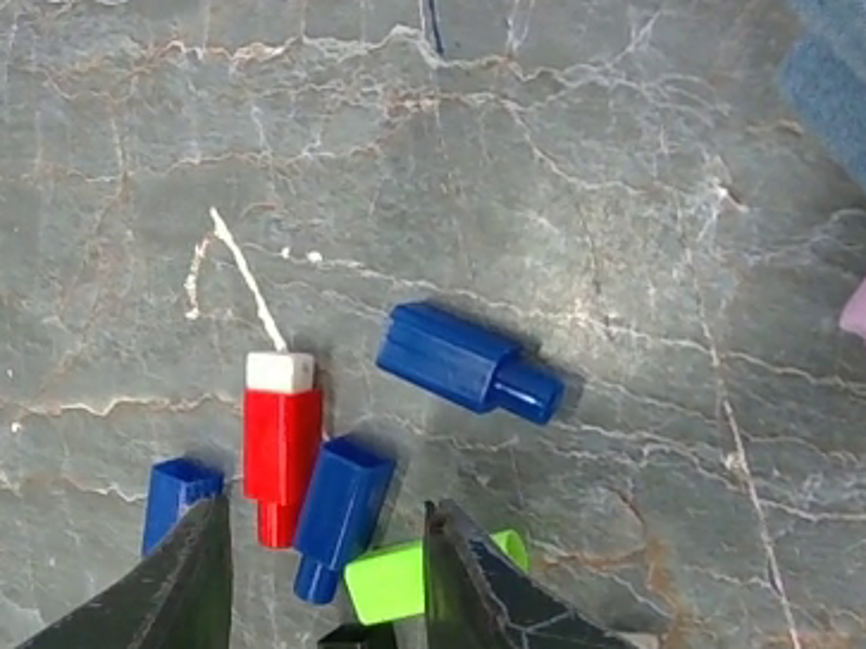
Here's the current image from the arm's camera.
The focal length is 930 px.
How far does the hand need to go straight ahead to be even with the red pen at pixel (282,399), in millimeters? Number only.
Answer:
40
